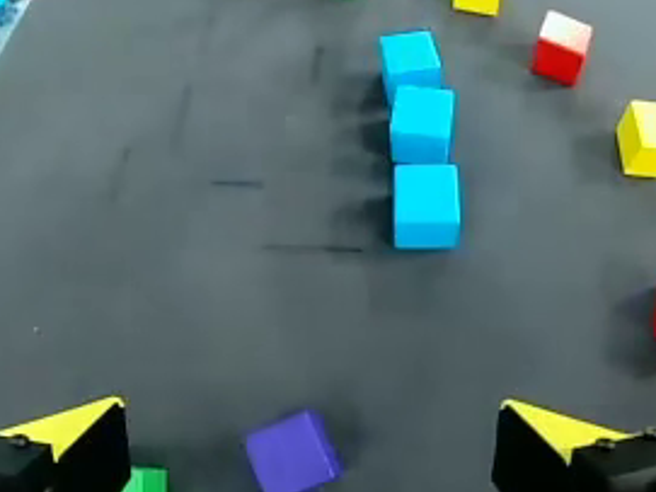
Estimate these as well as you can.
**Sweeping across the image from its left edge, which of the purple cube at column 294, row 459 or the yellow cube at column 654, row 149 would the gripper draw level with first?**
the purple cube

**If I drag the purple cube at column 294, row 459 straight toward the yellow cube at column 654, row 149, which way does it move in the image, right or left?**
right

**Would you need to add to the blue cube at column 427, row 216's x-coordinate to reach the centre's x?**
no

